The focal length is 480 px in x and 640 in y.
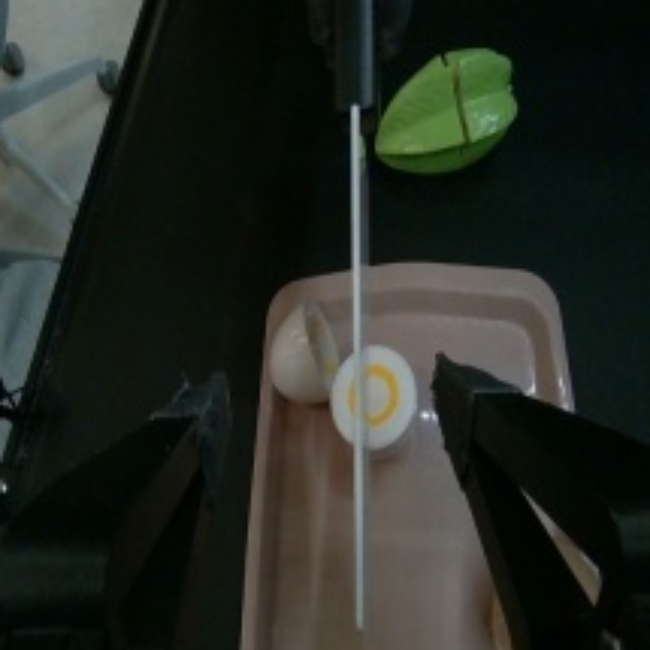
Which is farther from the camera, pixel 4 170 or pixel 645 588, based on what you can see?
pixel 4 170

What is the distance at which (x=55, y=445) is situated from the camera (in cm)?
25.4

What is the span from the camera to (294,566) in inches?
8.54

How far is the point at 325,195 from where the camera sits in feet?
0.94

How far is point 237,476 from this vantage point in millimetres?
235

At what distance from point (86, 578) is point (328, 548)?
0.16m

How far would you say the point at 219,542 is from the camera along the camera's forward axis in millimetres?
226

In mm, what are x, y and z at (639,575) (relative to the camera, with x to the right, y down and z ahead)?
(48, 29, 73)

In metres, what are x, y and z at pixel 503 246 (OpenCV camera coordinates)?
(0.096, -0.032, 0.258)

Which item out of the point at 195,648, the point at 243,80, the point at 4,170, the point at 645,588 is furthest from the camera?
the point at 4,170

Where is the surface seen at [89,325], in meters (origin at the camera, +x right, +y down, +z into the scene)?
(-0.140, 0.000, 0.277)

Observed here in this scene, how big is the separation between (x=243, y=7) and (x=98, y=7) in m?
1.23

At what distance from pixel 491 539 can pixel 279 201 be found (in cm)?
20.9

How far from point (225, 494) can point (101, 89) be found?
124.0cm

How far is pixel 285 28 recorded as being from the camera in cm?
34.6

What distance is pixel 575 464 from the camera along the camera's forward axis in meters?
0.09

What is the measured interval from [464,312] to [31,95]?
1206 mm

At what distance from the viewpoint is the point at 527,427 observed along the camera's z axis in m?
0.10

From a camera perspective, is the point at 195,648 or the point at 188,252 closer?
the point at 195,648

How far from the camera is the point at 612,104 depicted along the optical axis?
0.28m

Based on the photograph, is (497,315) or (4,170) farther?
(4,170)

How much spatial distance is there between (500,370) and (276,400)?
110 mm

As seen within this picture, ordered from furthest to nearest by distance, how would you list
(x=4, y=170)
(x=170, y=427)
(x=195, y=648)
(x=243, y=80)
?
1. (x=4, y=170)
2. (x=243, y=80)
3. (x=195, y=648)
4. (x=170, y=427)
